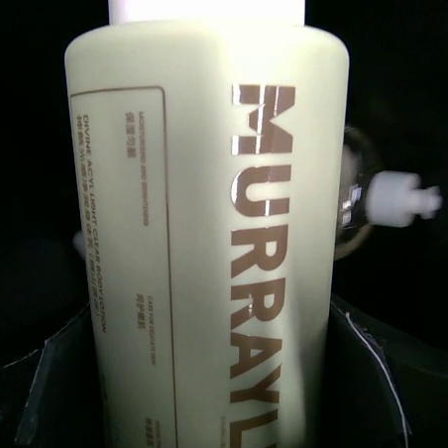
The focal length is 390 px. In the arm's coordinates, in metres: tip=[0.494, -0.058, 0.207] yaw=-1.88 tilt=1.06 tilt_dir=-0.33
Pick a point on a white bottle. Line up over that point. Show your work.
White bottle: pixel (203, 101)
Spot straight below the gripper: (214, 291)
Error right in the image ≈ -0.006 m
Error up in the image ≈ 0.029 m
Image right, in the arm's axes = (cos(yaw), sin(yaw)) = (cos(-1.88), sin(-1.88)) = (-0.304, -0.953)
Image up, in the arm's axes = (-sin(yaw), cos(yaw)) = (0.953, -0.304)
Move = error right * image right + error up * image up = -0.006 * (-0.304, -0.953) + 0.029 * (0.953, -0.304) = (0.029, -0.003) m
Goal = tip + move = (0.494, -0.058) + (0.029, -0.003) = (0.523, -0.061) m
Distance to move = sqrt(0.029^2 + (-0.003)^2) = 0.029 m
Already lined up (within 0.02 m)? 0.029 >= 0.02, so no
